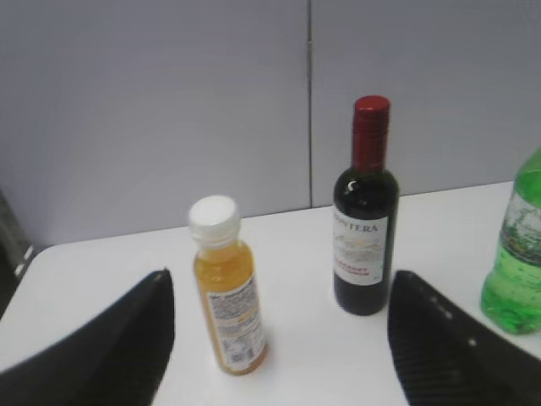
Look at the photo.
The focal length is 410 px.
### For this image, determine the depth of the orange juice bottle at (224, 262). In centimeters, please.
30.5 cm

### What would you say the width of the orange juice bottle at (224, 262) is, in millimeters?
44 mm

